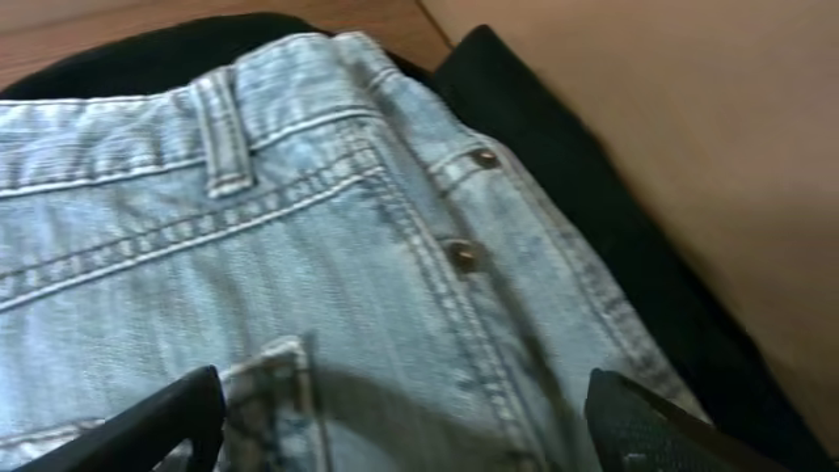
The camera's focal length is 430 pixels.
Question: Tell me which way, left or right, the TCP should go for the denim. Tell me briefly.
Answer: Looks like left.

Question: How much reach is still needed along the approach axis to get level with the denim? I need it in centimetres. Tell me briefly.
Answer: Around 5.1 centimeters forward.

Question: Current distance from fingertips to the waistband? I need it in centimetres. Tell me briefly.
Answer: About 13.2 centimeters straight-line.

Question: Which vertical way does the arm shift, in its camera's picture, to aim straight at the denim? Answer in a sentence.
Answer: Go up to aim at the denim.

